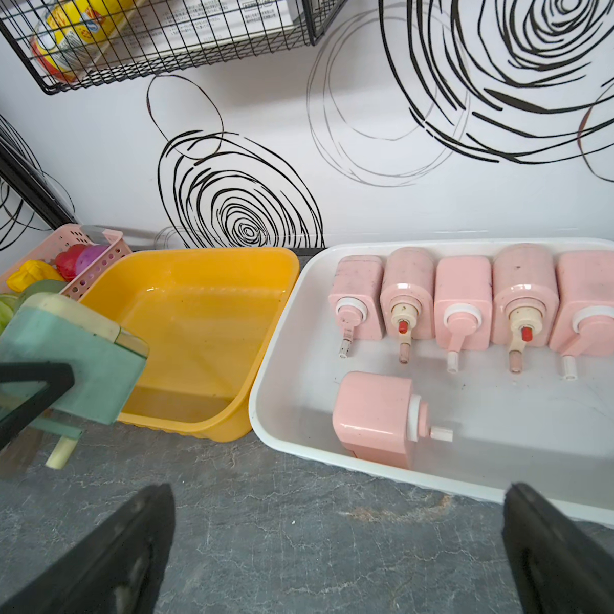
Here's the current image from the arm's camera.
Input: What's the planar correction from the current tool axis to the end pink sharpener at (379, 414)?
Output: Right 1.3 inches, down 4.4 inches.
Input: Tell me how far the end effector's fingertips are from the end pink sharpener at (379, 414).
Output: 7.5 inches.
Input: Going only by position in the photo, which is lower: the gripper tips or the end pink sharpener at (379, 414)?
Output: The gripper tips.
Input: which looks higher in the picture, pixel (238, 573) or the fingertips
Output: The fingertips.
